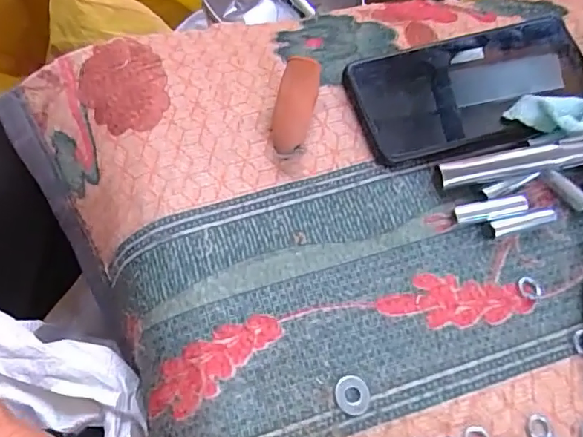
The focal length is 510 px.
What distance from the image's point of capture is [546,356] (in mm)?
310

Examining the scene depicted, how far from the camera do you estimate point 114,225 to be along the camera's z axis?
31.6cm

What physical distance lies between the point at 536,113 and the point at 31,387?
1.144ft

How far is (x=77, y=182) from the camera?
334mm

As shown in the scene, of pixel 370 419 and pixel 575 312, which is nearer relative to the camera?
pixel 370 419

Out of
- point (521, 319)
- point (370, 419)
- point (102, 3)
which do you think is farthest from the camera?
point (102, 3)

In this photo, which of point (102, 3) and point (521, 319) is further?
point (102, 3)

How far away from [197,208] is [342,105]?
0.12 meters

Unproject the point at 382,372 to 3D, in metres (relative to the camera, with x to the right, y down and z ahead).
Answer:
(0.048, 0.082, 0.292)

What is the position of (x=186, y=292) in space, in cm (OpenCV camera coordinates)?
(-6.0, 4.1, 28.5)

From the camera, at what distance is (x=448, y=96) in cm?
33.9

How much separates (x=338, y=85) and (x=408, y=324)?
0.514ft

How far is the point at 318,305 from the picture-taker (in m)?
0.30

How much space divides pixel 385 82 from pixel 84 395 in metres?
0.27

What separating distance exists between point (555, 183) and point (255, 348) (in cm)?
21.2

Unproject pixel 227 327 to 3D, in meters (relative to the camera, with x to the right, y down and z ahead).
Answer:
(-0.036, 0.059, 0.282)

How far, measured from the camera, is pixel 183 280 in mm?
287

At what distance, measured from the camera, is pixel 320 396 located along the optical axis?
0.28 meters

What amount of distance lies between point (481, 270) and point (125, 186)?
220 mm

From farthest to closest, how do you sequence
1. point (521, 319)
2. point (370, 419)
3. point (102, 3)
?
point (102, 3) > point (521, 319) > point (370, 419)

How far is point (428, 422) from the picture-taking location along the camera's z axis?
0.29 metres

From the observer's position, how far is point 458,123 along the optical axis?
0.34 meters
